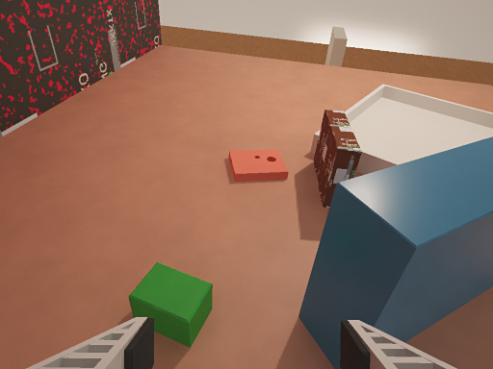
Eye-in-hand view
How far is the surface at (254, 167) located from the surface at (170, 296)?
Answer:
0.24 m.
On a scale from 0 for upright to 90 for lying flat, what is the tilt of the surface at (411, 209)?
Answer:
90 deg.
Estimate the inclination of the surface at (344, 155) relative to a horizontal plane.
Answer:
89 deg.
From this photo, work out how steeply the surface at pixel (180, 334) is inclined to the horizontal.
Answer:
90 deg.
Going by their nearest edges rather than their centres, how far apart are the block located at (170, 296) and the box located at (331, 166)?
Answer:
0.19 m.
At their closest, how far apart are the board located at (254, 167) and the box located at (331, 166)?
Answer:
0.04 m.
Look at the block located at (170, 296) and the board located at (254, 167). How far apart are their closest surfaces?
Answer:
0.18 m.
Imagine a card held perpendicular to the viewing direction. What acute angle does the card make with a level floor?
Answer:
54 deg.
